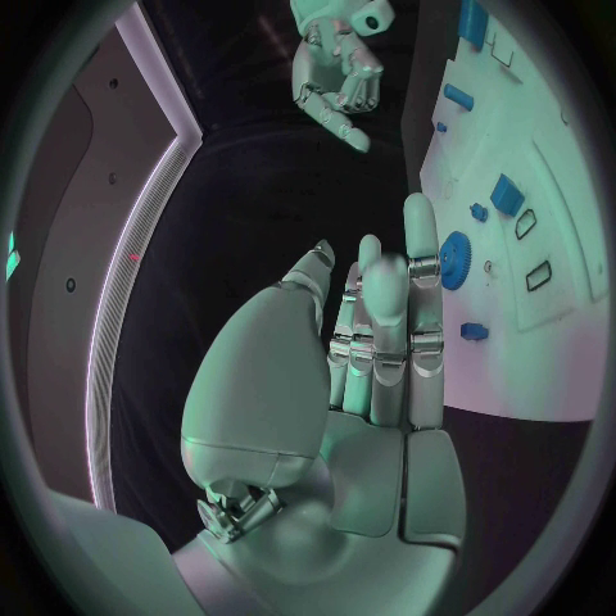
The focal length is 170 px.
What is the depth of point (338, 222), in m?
0.65
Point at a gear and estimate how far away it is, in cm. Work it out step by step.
Location: (457, 257)
Endpoints: (455, 231), (455, 290)
Size in the image = 290 - 231 = 59 px
Real size ≈ 6.2 cm
Distance = focal length * real size / size in the image = 170 * 6.2 / 59 = 17.9 cm
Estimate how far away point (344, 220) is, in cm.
65.1
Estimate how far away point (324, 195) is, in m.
0.69
